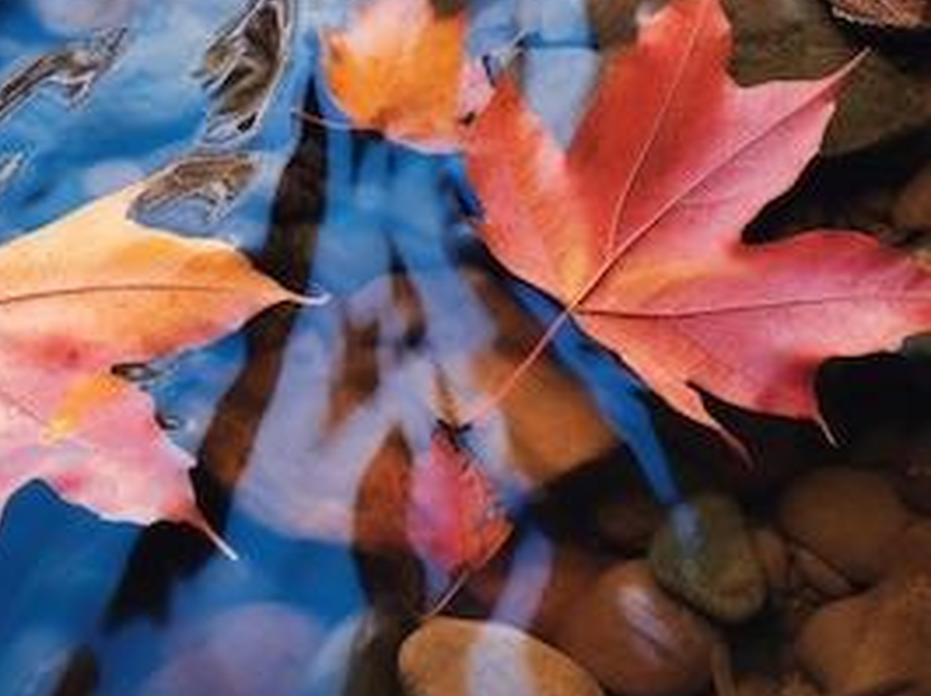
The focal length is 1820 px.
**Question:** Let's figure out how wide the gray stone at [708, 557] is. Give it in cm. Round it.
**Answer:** 3 cm

